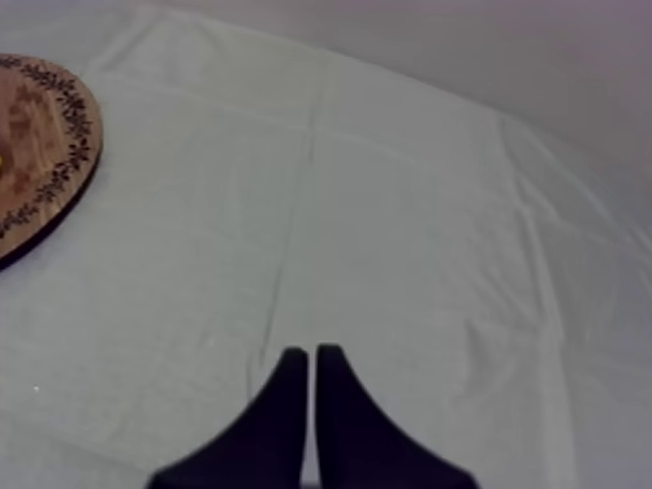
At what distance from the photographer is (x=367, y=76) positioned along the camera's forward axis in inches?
22.76

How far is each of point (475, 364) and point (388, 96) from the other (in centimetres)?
33.9

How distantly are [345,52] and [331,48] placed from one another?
18mm

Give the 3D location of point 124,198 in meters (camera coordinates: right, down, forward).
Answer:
(-0.151, -0.035, 0.358)

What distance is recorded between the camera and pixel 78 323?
27.7cm

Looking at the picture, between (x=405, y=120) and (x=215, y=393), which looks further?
(x=405, y=120)

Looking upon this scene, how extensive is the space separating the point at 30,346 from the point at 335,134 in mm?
331

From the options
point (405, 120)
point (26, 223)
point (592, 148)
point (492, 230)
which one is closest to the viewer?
point (26, 223)

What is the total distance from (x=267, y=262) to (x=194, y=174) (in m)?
0.104

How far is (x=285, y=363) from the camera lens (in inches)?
3.87

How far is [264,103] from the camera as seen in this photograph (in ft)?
1.599

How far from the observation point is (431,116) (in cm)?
55.1

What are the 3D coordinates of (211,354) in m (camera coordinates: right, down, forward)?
(-0.067, 0.065, 0.288)

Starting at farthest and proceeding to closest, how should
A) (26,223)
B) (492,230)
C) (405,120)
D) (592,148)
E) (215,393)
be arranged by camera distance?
1. (592,148)
2. (405,120)
3. (492,230)
4. (26,223)
5. (215,393)

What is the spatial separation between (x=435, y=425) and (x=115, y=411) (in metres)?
0.186

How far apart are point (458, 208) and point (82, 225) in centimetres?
31.4

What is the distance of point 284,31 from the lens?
58.9 cm

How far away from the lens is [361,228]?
0.395 metres

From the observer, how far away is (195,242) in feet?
1.131

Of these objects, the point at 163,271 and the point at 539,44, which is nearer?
the point at 163,271

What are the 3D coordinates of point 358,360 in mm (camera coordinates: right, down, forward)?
(20, 73, 311)

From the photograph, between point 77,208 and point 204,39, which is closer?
point 77,208

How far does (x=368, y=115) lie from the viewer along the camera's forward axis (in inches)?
20.42
